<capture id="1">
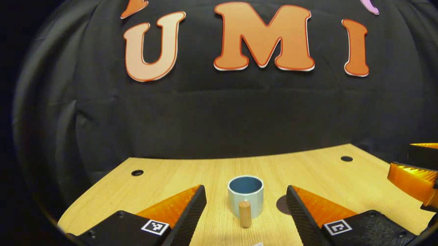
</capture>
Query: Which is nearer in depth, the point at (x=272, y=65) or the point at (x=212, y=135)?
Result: The point at (x=272, y=65)
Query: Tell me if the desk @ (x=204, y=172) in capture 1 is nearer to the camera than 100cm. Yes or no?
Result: Yes
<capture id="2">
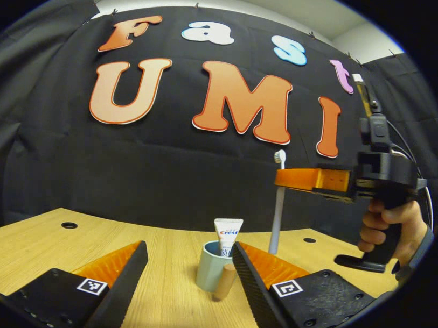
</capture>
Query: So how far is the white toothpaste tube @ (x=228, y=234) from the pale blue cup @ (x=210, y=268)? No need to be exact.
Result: 9cm
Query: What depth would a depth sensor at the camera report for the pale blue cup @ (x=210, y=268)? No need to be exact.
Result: 26cm
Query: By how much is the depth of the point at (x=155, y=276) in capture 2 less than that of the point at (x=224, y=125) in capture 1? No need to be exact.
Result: 34cm
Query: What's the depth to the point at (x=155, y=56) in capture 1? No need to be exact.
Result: 57cm
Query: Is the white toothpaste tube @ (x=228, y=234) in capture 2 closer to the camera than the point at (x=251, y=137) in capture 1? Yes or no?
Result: Yes
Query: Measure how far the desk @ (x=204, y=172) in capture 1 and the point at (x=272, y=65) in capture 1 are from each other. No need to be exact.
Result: 51cm
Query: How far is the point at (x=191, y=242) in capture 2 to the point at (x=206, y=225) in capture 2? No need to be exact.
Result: 12cm
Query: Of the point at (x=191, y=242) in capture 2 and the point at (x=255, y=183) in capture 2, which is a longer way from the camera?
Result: The point at (x=255, y=183) in capture 2
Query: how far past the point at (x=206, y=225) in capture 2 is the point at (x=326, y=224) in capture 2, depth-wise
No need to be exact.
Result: 15cm
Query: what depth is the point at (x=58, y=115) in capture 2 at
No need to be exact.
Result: 44cm
